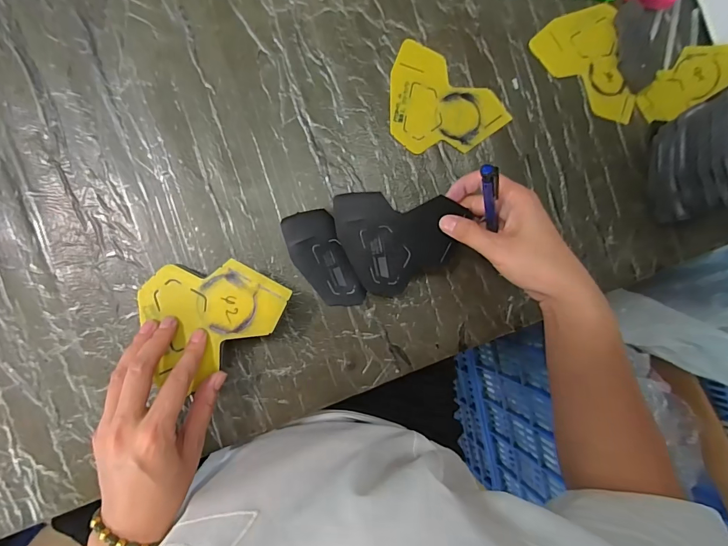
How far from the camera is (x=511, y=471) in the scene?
900 mm

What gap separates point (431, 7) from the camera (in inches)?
16.26

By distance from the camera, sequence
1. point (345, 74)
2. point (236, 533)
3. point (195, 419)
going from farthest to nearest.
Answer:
point (345, 74) → point (195, 419) → point (236, 533)

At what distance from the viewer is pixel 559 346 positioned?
1.131 ft

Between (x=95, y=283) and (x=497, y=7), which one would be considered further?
(x=497, y=7)

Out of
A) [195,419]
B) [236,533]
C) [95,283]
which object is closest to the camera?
[236,533]

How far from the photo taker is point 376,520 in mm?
215

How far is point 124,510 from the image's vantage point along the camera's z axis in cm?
25.5

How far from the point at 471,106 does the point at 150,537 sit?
18.56 inches

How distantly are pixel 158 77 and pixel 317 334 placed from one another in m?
0.288

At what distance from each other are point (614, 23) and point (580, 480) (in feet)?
1.530

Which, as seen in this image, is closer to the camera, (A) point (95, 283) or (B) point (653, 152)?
(A) point (95, 283)

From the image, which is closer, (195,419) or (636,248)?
(195,419)

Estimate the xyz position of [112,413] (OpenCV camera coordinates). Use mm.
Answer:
(-178, 99, 256)

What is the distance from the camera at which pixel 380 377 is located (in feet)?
1.283

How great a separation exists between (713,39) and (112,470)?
71.9 centimetres

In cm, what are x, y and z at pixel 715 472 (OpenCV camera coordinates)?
(68.8, 39.6, 82.8)

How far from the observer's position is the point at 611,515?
0.266 metres

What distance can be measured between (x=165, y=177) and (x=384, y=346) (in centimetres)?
26.9

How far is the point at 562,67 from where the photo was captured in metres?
0.444

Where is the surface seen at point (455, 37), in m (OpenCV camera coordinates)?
(0.091, -0.243, 0.418)

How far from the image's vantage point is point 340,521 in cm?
22.0

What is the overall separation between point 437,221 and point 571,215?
176mm
